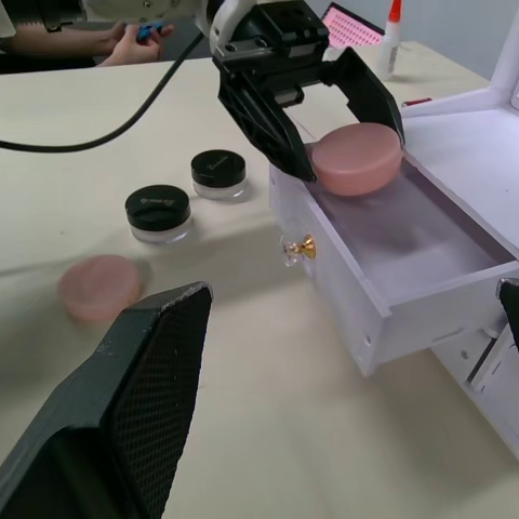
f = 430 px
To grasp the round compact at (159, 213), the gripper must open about 5 cm.
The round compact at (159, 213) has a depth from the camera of 35 cm.
